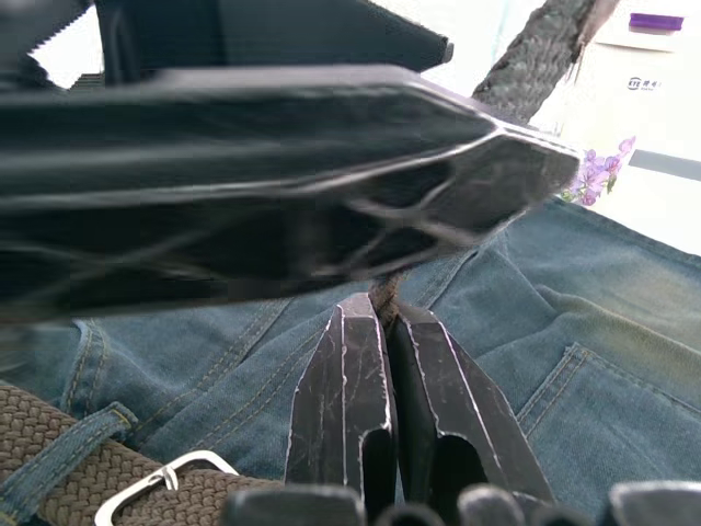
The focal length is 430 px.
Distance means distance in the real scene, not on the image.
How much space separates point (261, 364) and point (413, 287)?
4.51 inches

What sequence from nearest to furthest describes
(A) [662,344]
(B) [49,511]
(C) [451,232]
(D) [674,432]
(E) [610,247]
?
(C) [451,232] → (B) [49,511] → (D) [674,432] → (A) [662,344] → (E) [610,247]

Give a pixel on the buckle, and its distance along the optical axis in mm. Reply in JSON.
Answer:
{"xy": [165, 481], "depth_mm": 150}

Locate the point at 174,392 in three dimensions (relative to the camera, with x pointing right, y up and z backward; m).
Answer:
(-0.082, -0.061, -0.198)

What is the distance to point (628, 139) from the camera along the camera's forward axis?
393 mm

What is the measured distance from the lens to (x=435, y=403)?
62 mm

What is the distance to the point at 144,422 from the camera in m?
0.181

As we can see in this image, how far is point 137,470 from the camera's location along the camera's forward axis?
0.510 ft

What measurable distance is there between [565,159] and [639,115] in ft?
1.337

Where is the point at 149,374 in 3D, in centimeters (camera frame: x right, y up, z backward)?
(-9.8, -5.4, -20.6)

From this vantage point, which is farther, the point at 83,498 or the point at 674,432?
the point at 674,432

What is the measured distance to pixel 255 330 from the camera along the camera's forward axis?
0.796 ft

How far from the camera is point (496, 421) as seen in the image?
6.1 centimetres

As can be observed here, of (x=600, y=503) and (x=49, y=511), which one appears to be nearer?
(x=49, y=511)

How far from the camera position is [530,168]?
61mm

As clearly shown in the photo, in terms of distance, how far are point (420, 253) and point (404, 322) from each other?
0.021 m

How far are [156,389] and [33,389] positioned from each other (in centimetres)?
5.1

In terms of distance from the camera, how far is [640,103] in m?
0.375
